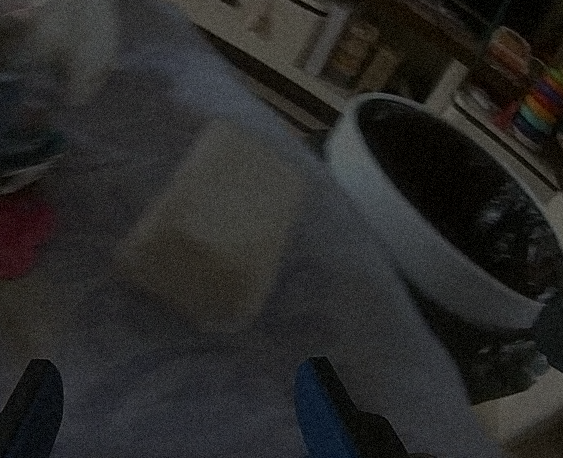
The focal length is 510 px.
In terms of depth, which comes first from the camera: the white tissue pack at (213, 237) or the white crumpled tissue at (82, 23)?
the white tissue pack

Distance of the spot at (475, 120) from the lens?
about 124.0 cm

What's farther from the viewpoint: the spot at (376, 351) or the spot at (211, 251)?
the spot at (376, 351)

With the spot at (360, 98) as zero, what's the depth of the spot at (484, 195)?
about 6.6 cm

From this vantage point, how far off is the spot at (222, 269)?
about 16.0 cm

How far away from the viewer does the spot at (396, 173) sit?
about 39.5 cm

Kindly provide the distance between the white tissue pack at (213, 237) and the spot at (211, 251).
about 0.5 cm

